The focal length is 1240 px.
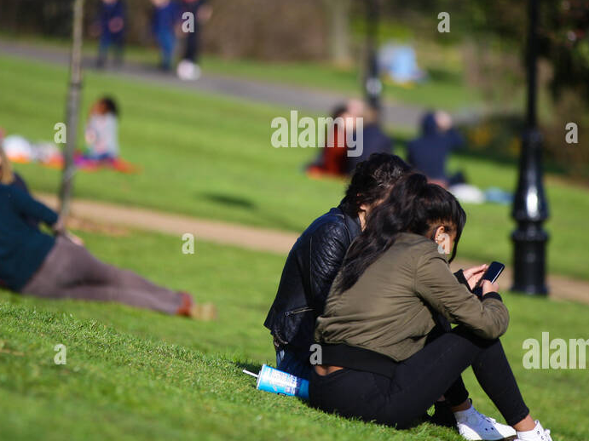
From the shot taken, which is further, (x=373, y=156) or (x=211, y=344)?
(x=211, y=344)

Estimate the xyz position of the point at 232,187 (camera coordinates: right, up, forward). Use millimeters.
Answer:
(-918, 485, 18343)

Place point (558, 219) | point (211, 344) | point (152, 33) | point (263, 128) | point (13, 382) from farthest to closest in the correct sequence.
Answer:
point (152, 33), point (263, 128), point (558, 219), point (211, 344), point (13, 382)

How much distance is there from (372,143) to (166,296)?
7372mm

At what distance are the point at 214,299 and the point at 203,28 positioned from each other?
2948cm

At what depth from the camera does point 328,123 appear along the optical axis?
19060 millimetres

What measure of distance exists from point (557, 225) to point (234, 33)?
79.4 ft

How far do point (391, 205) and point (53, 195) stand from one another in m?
10.0

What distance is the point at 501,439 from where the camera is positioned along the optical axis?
21.5 feet

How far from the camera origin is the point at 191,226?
15.1m

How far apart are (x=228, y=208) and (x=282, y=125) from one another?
8.22 meters

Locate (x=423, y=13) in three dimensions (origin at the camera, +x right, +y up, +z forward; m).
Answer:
(5.18, 8.35, 49.60)

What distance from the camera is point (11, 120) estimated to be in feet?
69.9

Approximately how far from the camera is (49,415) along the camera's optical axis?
4484 mm

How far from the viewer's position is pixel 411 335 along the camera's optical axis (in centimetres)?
606

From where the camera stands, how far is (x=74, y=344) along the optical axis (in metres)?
6.11

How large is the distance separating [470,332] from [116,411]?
201 cm

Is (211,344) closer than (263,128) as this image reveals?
Yes

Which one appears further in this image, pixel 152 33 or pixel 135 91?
pixel 152 33

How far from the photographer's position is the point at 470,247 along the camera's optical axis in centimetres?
1537

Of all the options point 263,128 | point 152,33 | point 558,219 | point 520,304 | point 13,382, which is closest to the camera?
point 13,382

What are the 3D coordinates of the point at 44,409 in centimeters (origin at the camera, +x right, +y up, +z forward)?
(-91, -68, 455)

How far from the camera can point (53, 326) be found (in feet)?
21.7
